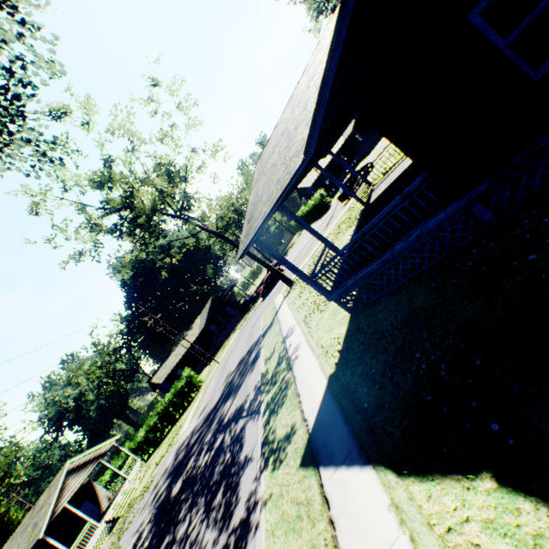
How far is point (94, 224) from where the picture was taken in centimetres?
1933

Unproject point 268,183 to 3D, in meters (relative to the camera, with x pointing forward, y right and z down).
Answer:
(9.26, -0.22, -3.08)

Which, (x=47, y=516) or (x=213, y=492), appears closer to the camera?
(x=213, y=492)

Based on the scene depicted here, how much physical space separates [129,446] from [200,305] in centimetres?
3379

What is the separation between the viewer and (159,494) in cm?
1678

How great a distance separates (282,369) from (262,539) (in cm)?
639

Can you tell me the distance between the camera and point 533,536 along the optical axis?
2.77 metres

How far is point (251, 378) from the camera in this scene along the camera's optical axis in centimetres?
1622

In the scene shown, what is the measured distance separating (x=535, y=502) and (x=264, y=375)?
11.9 meters

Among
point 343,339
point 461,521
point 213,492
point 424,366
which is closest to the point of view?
point 461,521

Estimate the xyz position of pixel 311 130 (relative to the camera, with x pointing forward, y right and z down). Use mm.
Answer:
(5992, 815, -3137)

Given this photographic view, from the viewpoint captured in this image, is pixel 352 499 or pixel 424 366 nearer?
pixel 352 499

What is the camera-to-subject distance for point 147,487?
21891mm

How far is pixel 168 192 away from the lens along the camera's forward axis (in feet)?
65.9

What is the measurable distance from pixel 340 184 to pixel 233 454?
13627 millimetres

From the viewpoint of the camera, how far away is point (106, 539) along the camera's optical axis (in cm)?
2264

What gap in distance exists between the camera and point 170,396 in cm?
3441

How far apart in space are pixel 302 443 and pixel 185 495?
940 centimetres

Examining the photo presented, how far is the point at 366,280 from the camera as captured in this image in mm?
8766

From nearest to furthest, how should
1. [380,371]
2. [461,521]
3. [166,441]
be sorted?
[461,521] < [380,371] < [166,441]

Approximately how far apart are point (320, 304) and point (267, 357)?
4.70 m

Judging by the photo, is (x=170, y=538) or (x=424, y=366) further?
(x=170, y=538)

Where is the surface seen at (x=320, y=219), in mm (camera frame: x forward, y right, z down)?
(43062, 7200, -8680)
